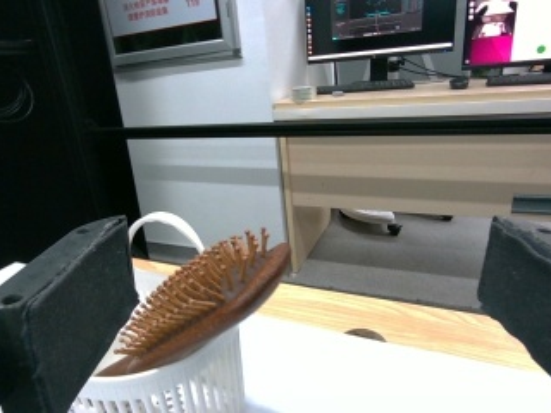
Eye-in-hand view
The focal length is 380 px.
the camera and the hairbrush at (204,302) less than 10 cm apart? No
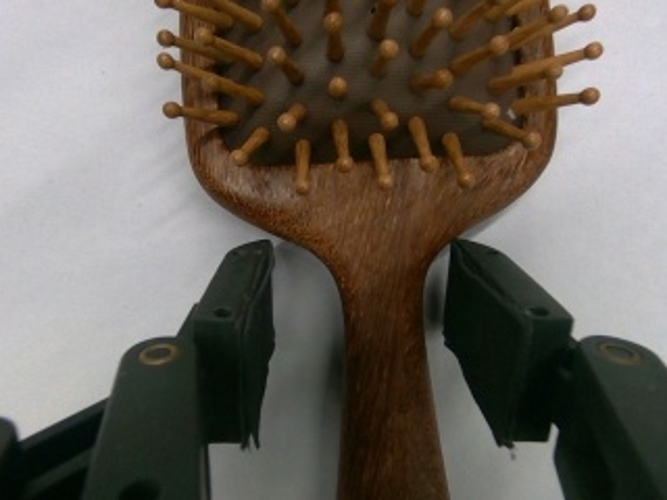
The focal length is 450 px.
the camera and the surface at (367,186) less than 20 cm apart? Yes
